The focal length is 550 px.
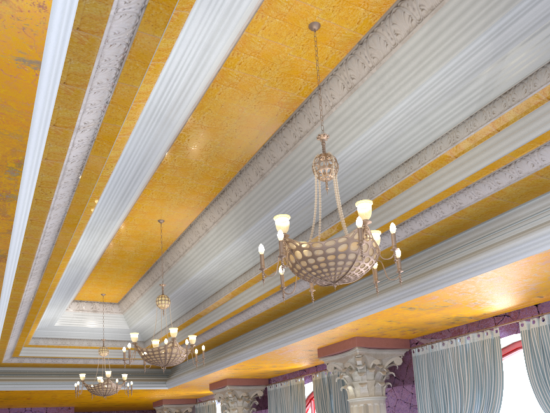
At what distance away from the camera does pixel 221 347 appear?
10823 mm

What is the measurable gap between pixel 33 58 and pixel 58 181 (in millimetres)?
2184

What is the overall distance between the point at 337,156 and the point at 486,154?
143 centimetres

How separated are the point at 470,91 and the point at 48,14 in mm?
3424

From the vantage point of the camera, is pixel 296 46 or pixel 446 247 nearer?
pixel 296 46

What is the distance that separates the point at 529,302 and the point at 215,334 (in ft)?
18.1

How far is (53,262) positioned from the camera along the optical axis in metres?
6.14

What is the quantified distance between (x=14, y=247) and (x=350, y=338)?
5.19 metres

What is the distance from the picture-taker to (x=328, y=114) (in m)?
5.43

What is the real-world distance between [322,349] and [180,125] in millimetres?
4574

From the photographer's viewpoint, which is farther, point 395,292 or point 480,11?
point 395,292

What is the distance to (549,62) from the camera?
415 centimetres

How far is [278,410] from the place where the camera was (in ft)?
36.9

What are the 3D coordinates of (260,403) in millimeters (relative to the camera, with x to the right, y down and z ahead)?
(-351, 4569, 12274)

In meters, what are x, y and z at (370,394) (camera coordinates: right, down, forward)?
(1.46, 2.79, 7.89)

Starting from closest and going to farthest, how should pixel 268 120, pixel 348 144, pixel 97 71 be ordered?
pixel 97 71
pixel 348 144
pixel 268 120

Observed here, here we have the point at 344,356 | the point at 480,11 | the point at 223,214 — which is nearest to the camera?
the point at 480,11

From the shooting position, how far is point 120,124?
12.7ft

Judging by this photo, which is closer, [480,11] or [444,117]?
[480,11]

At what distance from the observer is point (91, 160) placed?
425cm

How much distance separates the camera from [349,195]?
19.7ft

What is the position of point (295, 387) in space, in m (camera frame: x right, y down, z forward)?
(0.43, 3.69, 10.85)

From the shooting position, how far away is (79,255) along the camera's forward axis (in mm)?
7533
